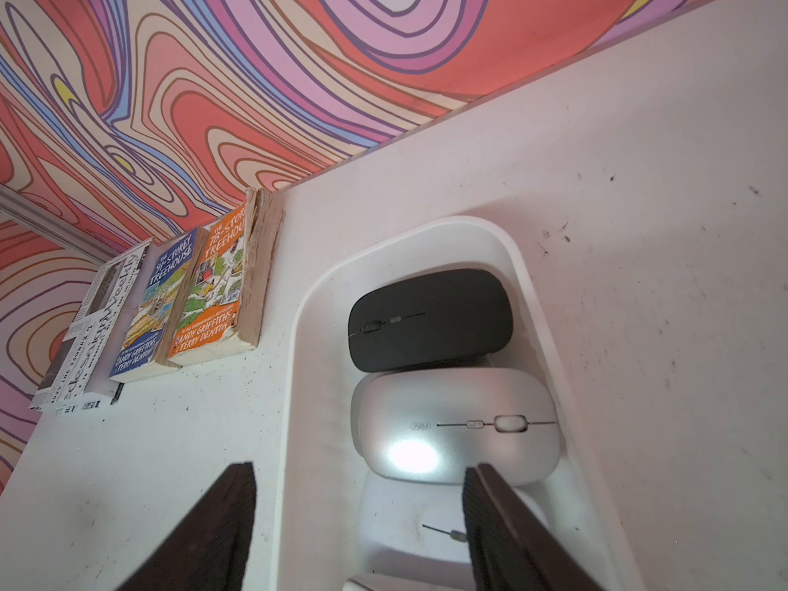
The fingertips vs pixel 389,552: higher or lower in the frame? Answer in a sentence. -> The fingertips are higher in the frame.
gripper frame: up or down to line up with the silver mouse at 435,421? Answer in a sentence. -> It's down.
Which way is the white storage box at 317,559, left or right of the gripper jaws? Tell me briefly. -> left
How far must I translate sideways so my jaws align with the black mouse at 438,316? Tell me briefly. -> Around 4.6 centimeters to the right.
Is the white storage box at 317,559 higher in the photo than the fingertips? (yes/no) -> No.
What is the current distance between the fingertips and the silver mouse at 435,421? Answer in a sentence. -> It's 10.0 centimeters.
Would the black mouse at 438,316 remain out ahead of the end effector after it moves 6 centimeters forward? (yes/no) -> yes
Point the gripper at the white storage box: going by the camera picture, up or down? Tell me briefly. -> In the picture, down.
